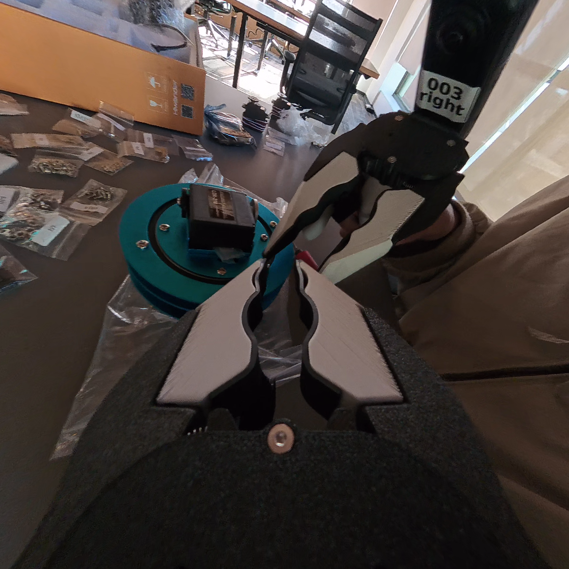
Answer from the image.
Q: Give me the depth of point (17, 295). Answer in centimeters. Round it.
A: approx. 17 centimeters
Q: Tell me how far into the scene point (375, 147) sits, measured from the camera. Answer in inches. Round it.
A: approx. 7 inches
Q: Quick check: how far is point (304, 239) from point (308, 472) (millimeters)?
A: approx. 299 millimeters
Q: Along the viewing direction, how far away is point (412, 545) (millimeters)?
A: approx. 38 millimeters
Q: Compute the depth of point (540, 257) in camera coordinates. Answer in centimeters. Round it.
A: approx. 21 centimeters
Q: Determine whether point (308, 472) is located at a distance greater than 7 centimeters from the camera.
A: no
